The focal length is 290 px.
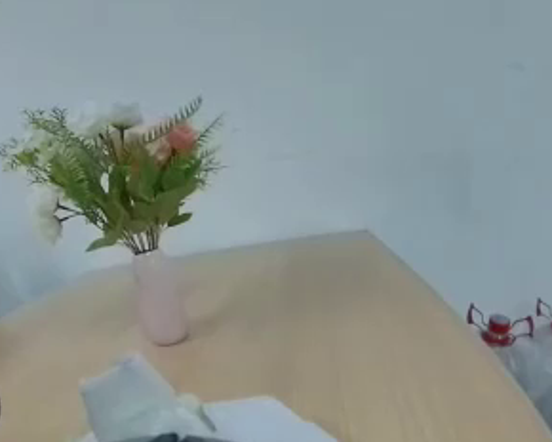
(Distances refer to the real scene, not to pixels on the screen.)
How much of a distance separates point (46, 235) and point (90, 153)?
0.10m

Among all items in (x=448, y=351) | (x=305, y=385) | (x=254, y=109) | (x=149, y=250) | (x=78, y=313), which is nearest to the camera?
(x=305, y=385)

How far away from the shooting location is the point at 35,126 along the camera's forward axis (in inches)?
8.51

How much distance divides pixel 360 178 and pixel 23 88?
1252 mm

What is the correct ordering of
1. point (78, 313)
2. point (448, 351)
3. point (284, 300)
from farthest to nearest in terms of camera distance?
point (78, 313)
point (284, 300)
point (448, 351)

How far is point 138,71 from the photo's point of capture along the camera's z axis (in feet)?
2.72

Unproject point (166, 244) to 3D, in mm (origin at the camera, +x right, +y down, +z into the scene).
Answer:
(-358, 70, 905)

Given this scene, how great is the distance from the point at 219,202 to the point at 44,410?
0.73 m

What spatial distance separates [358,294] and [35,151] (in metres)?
0.43

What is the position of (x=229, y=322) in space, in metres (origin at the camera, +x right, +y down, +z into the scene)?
(-0.059, 0.136, 0.368)

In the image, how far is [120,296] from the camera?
1.797ft

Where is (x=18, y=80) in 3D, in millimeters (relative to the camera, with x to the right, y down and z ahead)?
(-955, -646, 850)

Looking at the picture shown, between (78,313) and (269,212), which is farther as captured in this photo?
(269,212)

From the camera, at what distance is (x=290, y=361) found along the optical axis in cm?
27.0

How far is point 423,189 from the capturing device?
820mm

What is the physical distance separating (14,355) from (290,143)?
2.693 feet

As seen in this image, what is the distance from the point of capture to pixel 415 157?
81.1 cm

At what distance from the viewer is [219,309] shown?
41.4 cm

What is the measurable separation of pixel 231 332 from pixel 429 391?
22.9 centimetres

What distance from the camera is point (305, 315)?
0.37 m

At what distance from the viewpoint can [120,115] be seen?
242mm

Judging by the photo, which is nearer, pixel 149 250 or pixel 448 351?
pixel 448 351

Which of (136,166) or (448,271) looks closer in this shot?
(136,166)
